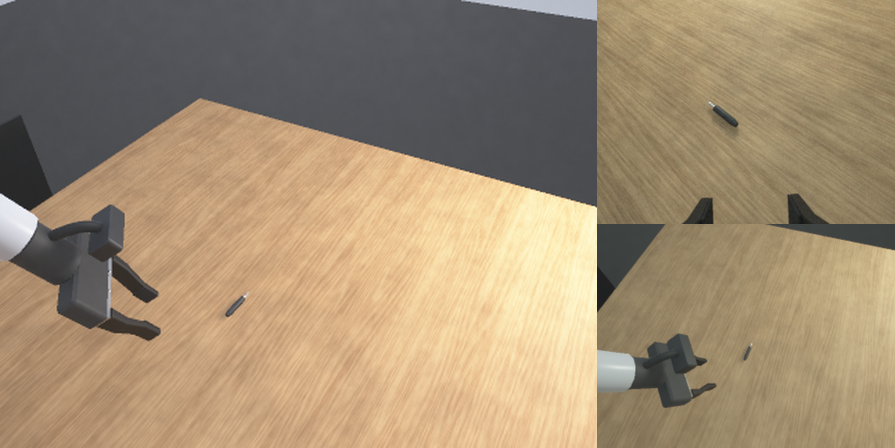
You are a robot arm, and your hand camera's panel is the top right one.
Tell me the distance from the camera to the plug at (724,115).
around 24.6 cm
How far does the surface at (771,55) lie from the point of view of this shot?
around 31.1 cm
What is the distance between the surface at (879,163) and the plug at (724,115), measured point to point?
around 18.5 cm
Depth estimate for the surface at (791,150), please.
around 22.2 cm
What's the length of the vector from the surface at (765,119) to the surface at (749,121)?
around 2.1 cm
Distance from the surface at (702,148) to the surface at (829,104)?
around 17.5 cm
How much distance separates the camera from the surface at (765,119)?
around 24.7 cm
Estimate how far the surface at (791,150) lies from the surface at (771,55) in the physical scene.
around 16.5 cm
